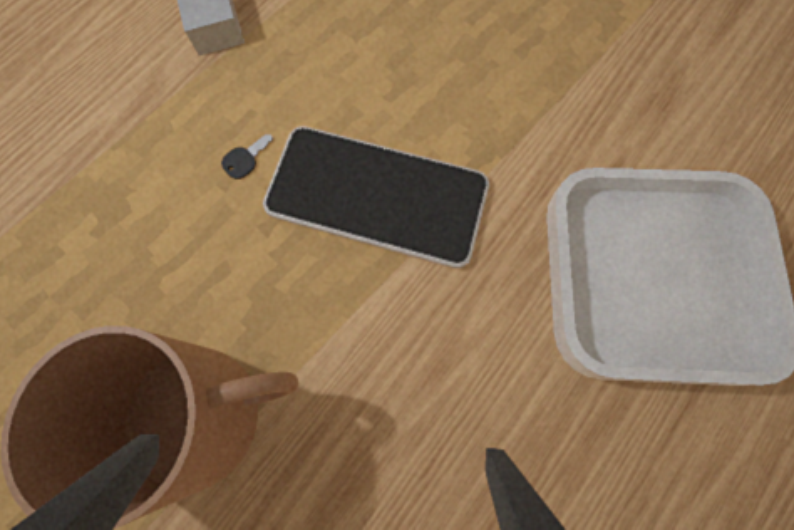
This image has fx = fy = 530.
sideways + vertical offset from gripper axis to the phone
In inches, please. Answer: Right: 0.3 inches and up: 1.0 inches
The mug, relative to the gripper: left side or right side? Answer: Left
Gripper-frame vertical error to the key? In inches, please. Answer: Up: 2.0 inches
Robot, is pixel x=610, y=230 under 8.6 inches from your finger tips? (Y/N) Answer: N
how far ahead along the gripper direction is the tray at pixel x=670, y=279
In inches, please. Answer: About 9.7 inches
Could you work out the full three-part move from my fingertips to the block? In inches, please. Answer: Left: 4.8 inches, up: 6.5 inches and forward: 12.6 inches
